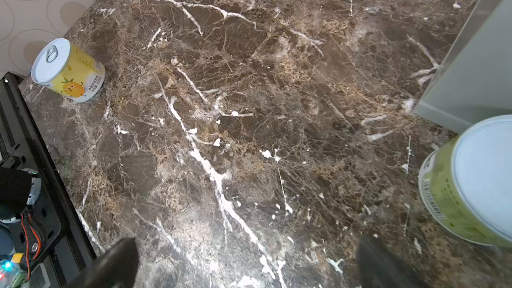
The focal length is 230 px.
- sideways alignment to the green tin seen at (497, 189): Right 153 mm
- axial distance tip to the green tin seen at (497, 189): 41 mm
